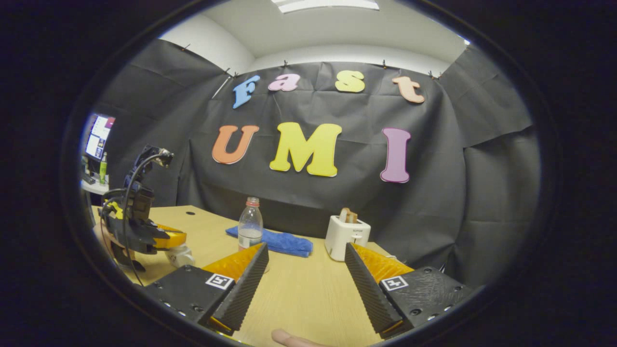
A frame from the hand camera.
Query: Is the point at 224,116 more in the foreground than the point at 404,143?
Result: No
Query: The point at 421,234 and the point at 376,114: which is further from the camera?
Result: The point at 376,114
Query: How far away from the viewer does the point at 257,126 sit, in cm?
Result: 92.0 cm
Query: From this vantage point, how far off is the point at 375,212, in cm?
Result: 68.1 cm
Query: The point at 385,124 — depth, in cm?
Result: 70.2 cm
